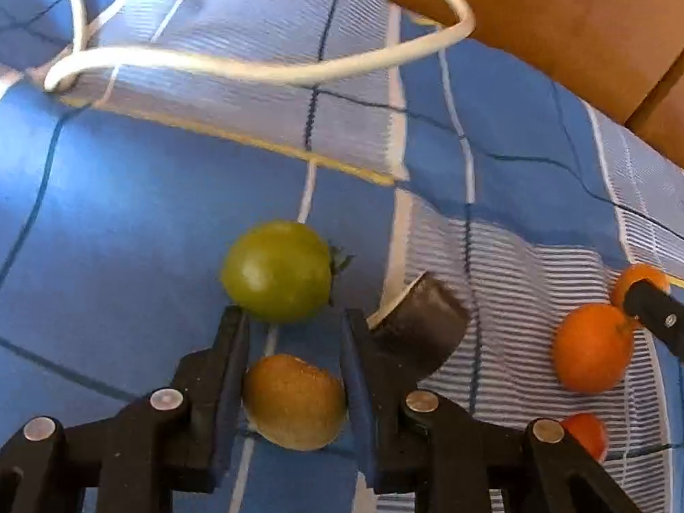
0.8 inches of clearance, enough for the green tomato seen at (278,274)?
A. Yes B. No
B
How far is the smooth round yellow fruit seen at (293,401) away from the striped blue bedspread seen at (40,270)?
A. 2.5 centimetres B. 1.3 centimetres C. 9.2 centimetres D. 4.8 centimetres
C
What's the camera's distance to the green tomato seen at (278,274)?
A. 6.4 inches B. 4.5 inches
B
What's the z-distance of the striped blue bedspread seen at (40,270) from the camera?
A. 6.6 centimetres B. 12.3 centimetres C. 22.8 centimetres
B
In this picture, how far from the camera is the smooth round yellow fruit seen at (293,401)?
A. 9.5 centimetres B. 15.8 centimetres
A
